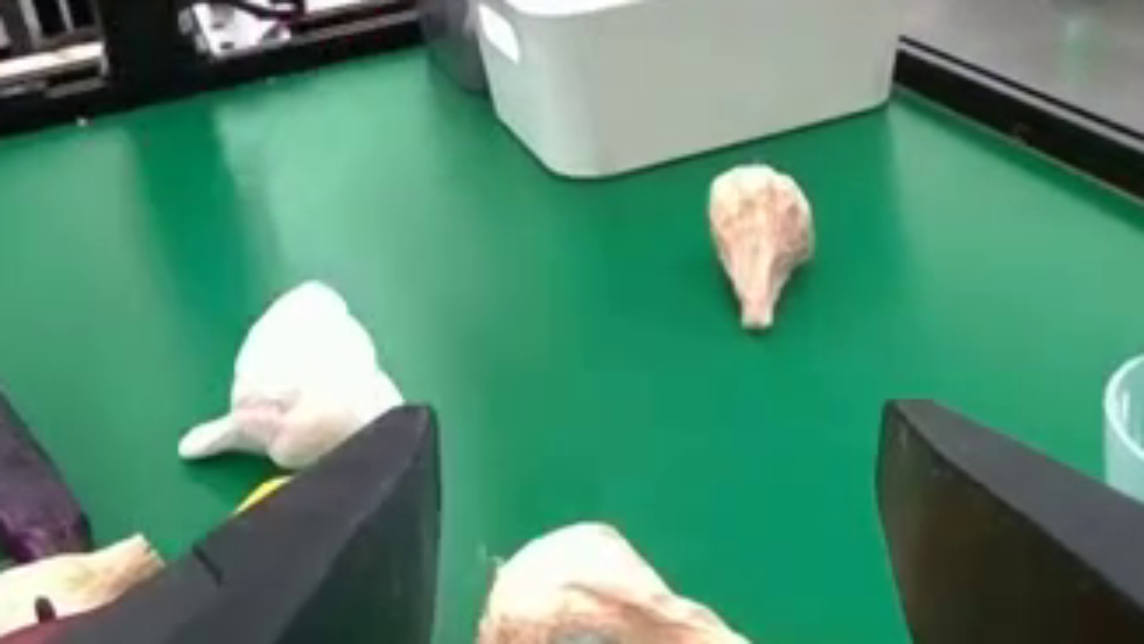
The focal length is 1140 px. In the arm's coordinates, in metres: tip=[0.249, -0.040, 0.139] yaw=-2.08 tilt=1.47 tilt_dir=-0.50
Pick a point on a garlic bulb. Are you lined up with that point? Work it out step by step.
Garlic bulb: pixel (585, 621)
Going straight down, the gripper lands: below the image
Offset right in the image ≈ -0.014 m
Offset up in the image ≈ 0.099 m
Image right, in the arm's axes = (cos(yaw), sin(yaw)) = (cos(-2.08), sin(-2.08)) = (-0.487, -0.873)
Image up, in the arm's axes = (-sin(yaw), cos(yaw)) = (0.873, -0.487)
Move = offset right × image right + offset up × image up = -0.014 × (-0.487, -0.873) + 0.099 × (0.873, -0.487) = (0.093, -0.036) m
Goal = tip + move = (0.249, -0.040) + (0.093, -0.036) = (0.342, -0.076) m
Distance to move = √(0.093² + (-0.036)²) = 0.100 m
Lined up (within 0.02 m)? 0.100 ≥ 0.02, so no
